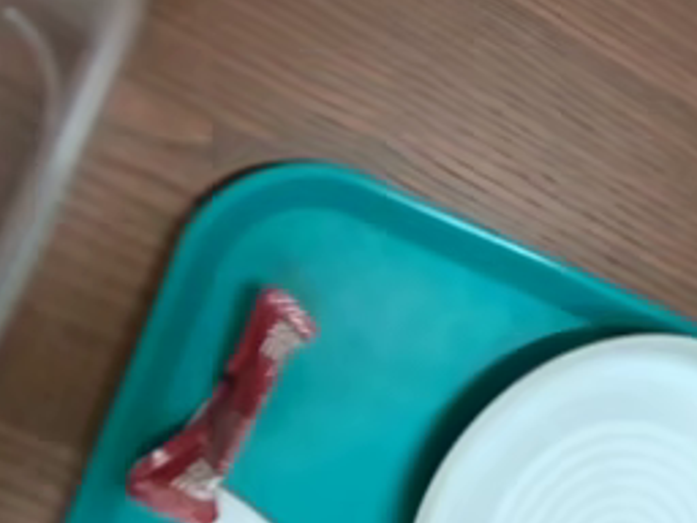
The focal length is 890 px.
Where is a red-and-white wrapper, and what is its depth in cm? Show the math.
Location: (178, 475)
Edges: (163, 512), (281, 292)
Size in pixels = sqrt((281 - 163)^2 + (512 - 292)^2) = 250 px
True size ≈ 8.4 cm
Distance from the camera = focal length * true size / size in pixels = 890 * 8.4 / 250 = 29.9 cm
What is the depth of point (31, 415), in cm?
30.2
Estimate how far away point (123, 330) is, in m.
0.305
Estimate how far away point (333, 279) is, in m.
0.315
